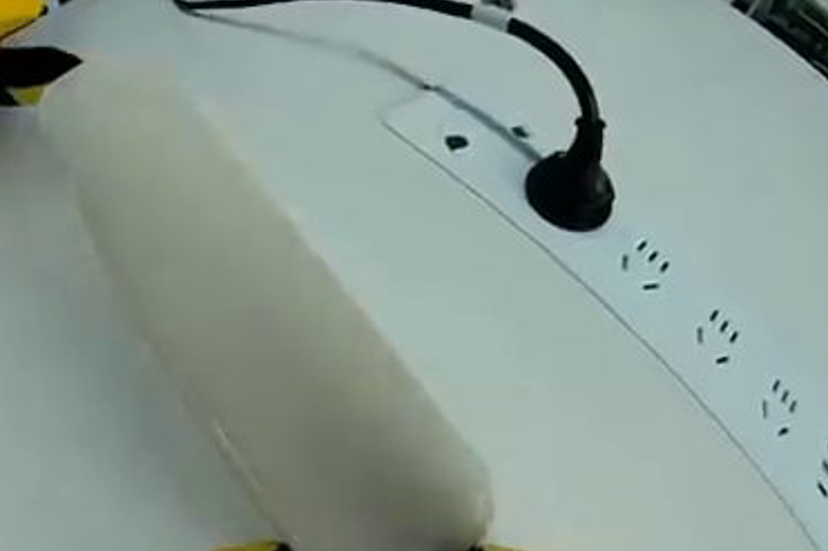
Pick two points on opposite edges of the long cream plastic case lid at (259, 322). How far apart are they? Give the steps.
Actual size ≈ 6.4 cm
Endpoints: (178, 384), (331, 269)
Size in the image = sqrt((331 - 178)^2 + (384 - 269)^2) = 191 px
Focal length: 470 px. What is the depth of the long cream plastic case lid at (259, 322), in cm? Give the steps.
Depth = focal length * actual size / size in the image = 470 * 6.4 / 191 = 15.7 cm
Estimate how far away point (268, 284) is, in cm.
15.3
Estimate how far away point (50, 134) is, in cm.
20.5
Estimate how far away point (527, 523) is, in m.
0.124
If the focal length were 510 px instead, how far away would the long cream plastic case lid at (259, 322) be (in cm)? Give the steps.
Depth = focal length * actual size / size in the image = 510 * 6.4 / 191 = 17.1 cm
